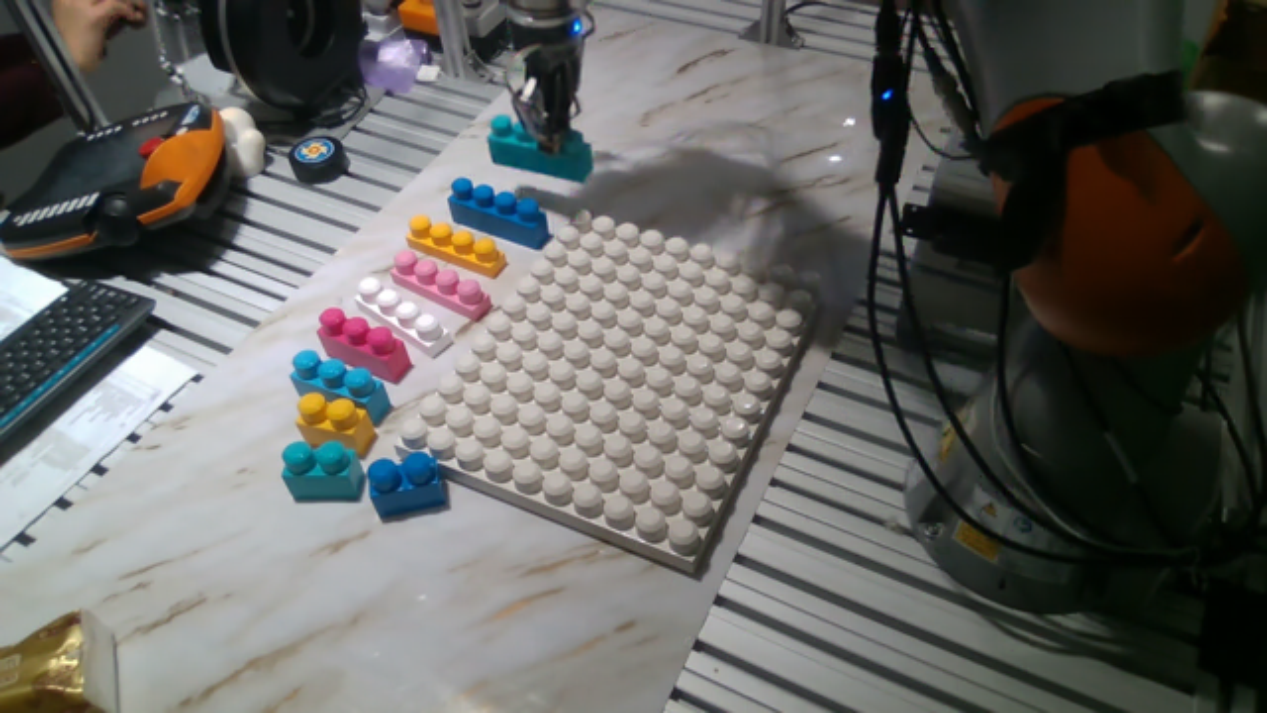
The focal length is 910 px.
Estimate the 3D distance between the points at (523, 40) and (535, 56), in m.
0.020
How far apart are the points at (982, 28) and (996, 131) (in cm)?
5.8
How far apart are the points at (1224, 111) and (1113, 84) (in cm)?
6.6
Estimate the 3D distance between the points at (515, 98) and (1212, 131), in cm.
67.1
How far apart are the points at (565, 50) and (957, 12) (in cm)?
50.5
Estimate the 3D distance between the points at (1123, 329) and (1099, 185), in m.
0.080
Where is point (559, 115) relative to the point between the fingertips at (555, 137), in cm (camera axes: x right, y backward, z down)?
0.5, 0.4, -2.5
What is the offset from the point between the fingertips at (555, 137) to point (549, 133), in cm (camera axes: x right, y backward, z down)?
-0.4, 3.7, 0.4
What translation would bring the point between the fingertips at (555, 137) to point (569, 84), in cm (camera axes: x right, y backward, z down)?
2.0, 5.3, -4.8
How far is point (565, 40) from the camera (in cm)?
94.3
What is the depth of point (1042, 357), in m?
0.551
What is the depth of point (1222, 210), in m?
0.476
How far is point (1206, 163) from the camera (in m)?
0.474
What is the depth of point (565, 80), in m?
1.024
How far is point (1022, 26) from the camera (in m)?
0.497
